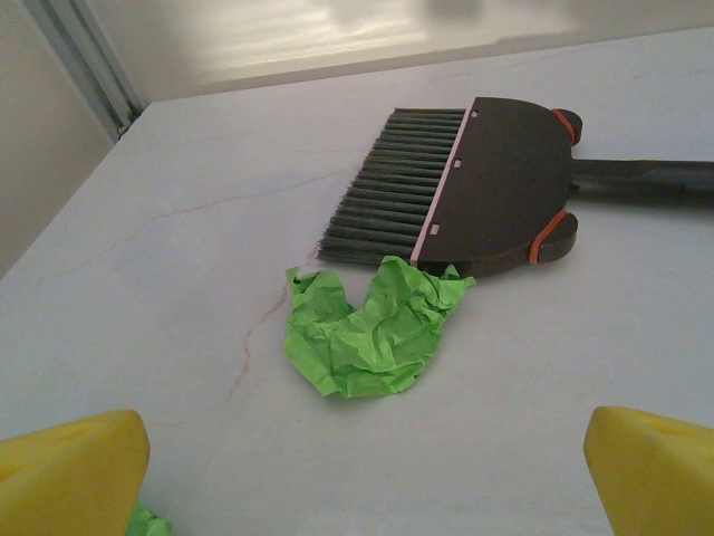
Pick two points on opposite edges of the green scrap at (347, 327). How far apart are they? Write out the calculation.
Actual size ≈ 6.4 cm
Endpoints: (286, 327), (441, 327)
Size in pixels = 441 - 286 = 155 px
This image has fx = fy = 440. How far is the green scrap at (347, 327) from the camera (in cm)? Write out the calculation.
Depth = focal length * actual size / size in pixels = 440 * 6.4 / 155 = 18.2 cm
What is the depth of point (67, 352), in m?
0.218
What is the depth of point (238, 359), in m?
0.197
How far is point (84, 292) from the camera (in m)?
0.248
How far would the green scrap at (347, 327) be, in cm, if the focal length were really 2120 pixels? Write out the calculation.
Depth = focal length * actual size / size in pixels = 2120 * 6.4 / 155 = 87.5 cm
